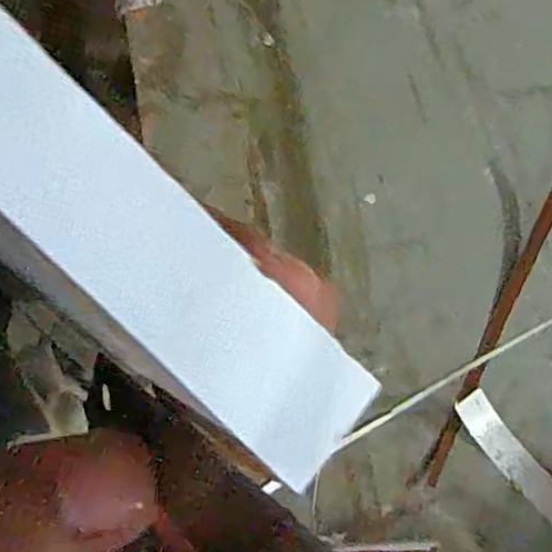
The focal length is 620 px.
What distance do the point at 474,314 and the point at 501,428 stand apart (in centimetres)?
9.1

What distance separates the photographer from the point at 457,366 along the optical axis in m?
0.496

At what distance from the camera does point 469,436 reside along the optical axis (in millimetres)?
474

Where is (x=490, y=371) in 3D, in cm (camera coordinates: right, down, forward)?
(17.5, 7.8, 50.6)

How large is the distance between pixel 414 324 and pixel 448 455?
10.2 cm

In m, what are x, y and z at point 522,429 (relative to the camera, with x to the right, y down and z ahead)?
(0.194, 0.121, 0.487)

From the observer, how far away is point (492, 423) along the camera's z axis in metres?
0.480

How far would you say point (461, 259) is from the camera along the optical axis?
0.497 meters

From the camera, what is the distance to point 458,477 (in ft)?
1.543

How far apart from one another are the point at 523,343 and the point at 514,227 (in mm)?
96

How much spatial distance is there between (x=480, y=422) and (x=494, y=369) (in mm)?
52

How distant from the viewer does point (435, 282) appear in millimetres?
492

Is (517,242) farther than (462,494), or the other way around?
(517,242)

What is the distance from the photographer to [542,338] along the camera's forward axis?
507 millimetres

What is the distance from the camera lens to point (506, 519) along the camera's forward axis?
462mm

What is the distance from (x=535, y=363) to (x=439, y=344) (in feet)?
0.271

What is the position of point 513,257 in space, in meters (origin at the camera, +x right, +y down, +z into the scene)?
(0.200, -0.015, 0.519)

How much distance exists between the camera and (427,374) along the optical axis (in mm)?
488

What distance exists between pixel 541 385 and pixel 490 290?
8.5 centimetres
